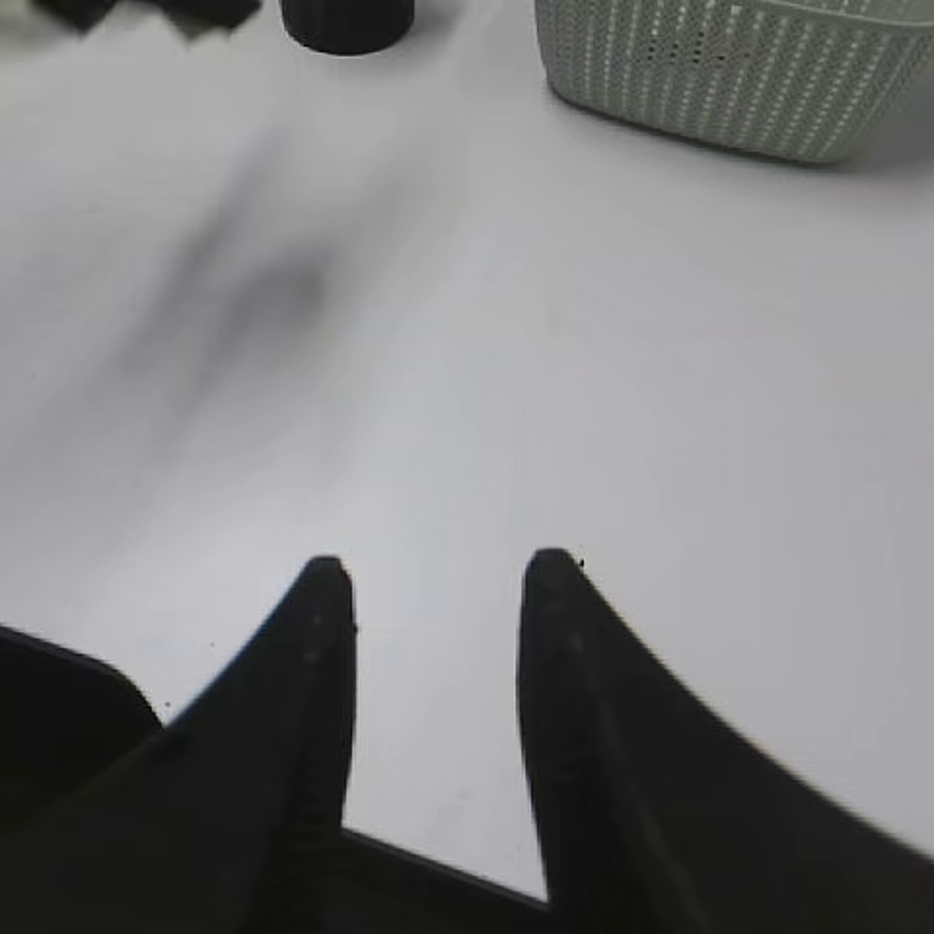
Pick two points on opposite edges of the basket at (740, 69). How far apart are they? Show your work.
Real size ~ 16.9 cm
Opposite edges: (547, 82), (911, 82)
Apparent size = 911 - 547 = 364 px
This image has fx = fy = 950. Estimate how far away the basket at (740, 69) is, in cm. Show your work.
Distance = focal length * real size / apparent size = 950 * 16.9 / 364 = 44.1 cm
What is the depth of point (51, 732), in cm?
31.6
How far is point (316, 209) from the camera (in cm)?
45.1
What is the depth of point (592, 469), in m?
0.374
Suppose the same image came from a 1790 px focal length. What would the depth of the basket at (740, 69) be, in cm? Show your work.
Distance = focal length * real size / apparent size = 1790 * 16.9 / 364 = 83.1 cm
